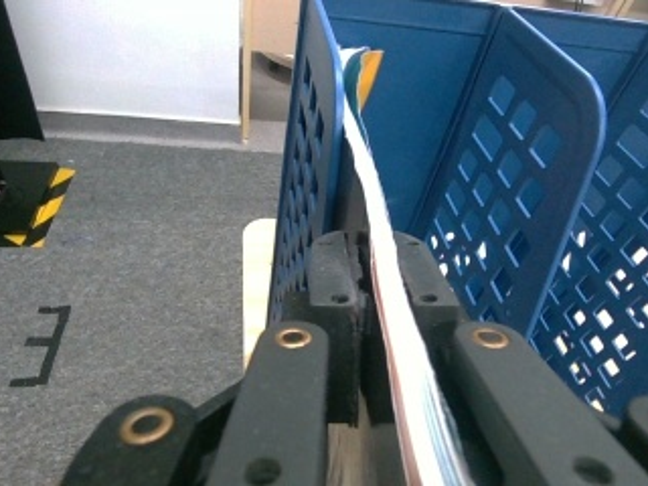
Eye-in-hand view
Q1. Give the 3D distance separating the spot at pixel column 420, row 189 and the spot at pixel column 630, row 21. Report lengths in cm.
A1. around 12.2 cm

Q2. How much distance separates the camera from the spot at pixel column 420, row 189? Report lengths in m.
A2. around 0.251 m

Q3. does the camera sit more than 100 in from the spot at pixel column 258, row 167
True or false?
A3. false

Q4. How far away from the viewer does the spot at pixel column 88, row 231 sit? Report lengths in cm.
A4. around 117.9 cm

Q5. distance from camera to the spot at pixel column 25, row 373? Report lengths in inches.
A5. around 35.5 in

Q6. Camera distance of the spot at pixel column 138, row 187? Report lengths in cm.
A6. around 132.5 cm

